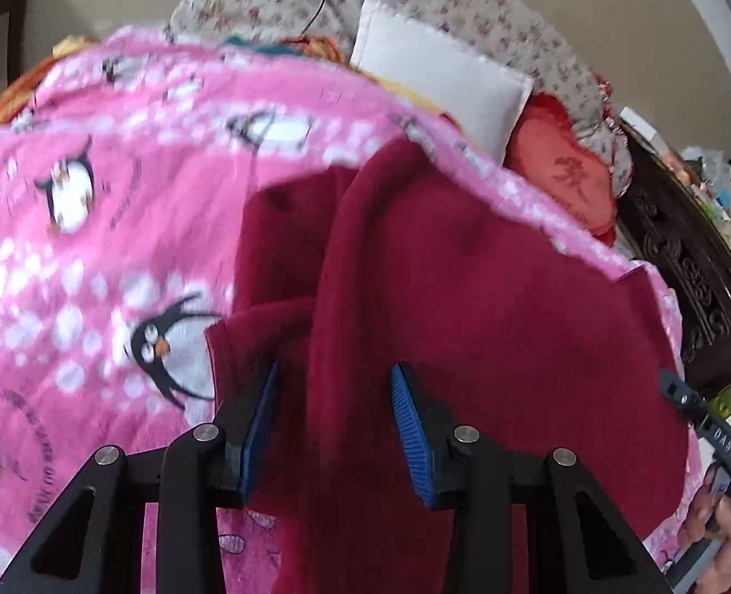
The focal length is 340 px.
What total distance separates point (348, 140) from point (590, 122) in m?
0.95

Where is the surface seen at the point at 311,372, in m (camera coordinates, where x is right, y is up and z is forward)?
(-0.017, -0.024, 0.106)

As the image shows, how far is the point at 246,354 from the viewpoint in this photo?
0.353 feet

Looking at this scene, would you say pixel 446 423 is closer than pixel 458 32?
Yes

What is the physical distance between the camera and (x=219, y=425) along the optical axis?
0.251 ft

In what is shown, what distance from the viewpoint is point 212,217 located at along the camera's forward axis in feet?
0.42

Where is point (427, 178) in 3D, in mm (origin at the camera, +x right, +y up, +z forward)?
(30, 56, 153)

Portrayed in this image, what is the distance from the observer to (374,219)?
5.13 inches

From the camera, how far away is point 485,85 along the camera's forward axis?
1.842 ft

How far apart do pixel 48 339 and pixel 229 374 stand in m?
0.09

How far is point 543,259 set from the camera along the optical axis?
0.17 m

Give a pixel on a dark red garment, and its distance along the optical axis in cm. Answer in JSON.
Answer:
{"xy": [448, 316], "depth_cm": 13.3}

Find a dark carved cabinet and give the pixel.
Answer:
[695,272]

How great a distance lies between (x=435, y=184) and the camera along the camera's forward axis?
154 millimetres

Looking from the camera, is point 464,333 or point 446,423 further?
point 464,333

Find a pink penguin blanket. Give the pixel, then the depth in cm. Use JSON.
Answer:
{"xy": [62, 239], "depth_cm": 10.9}

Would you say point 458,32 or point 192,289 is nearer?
point 192,289

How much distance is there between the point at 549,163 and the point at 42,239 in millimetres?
862

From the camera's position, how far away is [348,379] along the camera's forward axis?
0.347 ft

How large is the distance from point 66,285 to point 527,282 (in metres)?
0.21
